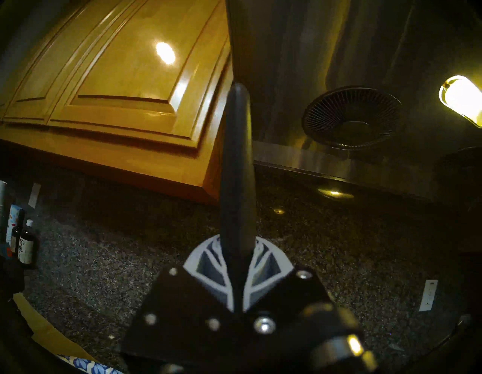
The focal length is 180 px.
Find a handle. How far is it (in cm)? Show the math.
Location: (238, 194)
Endpoints: (219, 197), (255, 197)
Size in pixels = 255 − 219 = 36 px
Real size ≈ 2.0 cm
Distance = focal length × real size ÷ size in pixels = 180 × 2.0 ÷ 36 = 10.0 cm
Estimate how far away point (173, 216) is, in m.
0.575
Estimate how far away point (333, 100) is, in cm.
32.0
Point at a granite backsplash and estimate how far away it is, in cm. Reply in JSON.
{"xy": [109, 235], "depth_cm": 57.2}
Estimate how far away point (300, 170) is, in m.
0.529
